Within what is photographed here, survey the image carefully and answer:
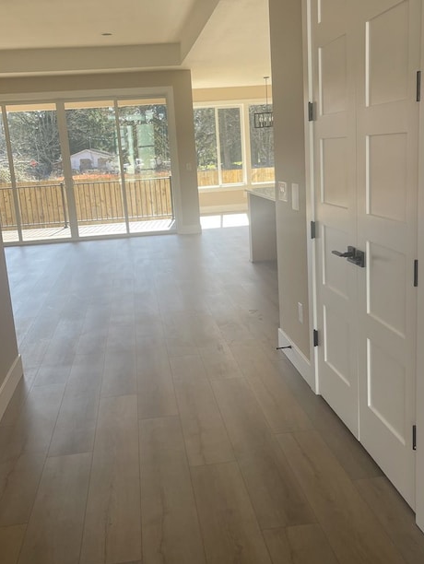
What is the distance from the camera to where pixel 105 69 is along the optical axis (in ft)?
27.8

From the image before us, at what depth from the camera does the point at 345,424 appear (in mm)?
2782

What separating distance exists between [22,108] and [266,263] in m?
4.86

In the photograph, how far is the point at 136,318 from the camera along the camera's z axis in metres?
4.86

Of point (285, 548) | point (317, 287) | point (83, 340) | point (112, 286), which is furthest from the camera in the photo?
point (112, 286)

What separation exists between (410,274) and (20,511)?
1759 millimetres

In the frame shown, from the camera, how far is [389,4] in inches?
76.3

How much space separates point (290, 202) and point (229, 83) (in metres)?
8.86

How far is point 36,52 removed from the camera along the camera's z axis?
8.12 m

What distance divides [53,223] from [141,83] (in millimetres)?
2701

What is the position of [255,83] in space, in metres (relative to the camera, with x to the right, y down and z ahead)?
(0.92, -4.18, 11.91)

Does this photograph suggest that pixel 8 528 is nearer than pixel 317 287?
Yes

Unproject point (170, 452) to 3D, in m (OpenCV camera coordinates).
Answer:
(-0.20, 0.80, 2.69)

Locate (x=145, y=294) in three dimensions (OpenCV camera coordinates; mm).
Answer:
(-667, 123, 5674)

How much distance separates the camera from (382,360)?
226 cm

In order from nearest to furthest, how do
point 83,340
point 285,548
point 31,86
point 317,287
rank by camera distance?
1. point 285,548
2. point 317,287
3. point 83,340
4. point 31,86

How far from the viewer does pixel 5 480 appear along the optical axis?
252 centimetres

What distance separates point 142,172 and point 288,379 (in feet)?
22.0

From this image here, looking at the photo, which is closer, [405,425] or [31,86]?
[405,425]

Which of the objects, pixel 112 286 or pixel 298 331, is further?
pixel 112 286

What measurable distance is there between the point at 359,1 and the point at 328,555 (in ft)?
6.67

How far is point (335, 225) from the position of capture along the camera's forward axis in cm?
266

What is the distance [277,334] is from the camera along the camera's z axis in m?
4.14
